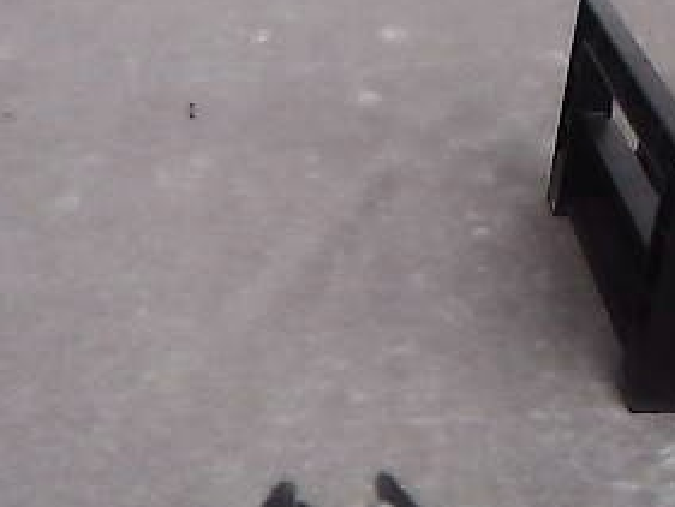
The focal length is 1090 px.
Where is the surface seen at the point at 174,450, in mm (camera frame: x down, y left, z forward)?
(53, 44, 292)

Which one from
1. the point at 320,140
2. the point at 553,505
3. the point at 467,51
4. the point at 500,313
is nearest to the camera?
the point at 553,505

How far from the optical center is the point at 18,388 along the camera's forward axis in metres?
0.313

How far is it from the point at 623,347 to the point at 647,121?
71mm

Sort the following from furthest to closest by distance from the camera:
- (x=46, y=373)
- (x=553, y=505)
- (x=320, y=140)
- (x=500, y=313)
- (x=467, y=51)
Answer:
(x=467, y=51), (x=320, y=140), (x=500, y=313), (x=46, y=373), (x=553, y=505)

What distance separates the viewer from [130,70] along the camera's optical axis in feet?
1.646

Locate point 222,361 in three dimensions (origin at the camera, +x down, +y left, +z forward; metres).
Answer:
(0.032, 0.034, 0.324)

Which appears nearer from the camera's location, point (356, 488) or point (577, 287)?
point (356, 488)

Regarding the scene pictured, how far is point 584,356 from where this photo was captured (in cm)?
33.1

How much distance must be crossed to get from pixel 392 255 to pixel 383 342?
0.050 metres

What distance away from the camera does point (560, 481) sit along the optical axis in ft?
0.938

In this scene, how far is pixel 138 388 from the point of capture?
1.029 feet

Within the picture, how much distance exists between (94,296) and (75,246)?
0.032 m

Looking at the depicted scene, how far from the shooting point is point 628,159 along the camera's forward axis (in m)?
0.350

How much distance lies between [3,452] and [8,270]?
0.089 metres

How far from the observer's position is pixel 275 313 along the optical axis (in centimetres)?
34.5

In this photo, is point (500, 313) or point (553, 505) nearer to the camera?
point (553, 505)

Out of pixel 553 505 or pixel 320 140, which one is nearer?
pixel 553 505

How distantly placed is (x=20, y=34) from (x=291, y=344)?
280 mm

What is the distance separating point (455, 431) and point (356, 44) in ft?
0.912

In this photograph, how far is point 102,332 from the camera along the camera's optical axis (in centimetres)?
33.5

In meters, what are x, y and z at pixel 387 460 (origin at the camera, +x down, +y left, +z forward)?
(0.055, -0.013, 0.291)

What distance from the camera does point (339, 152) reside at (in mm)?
438
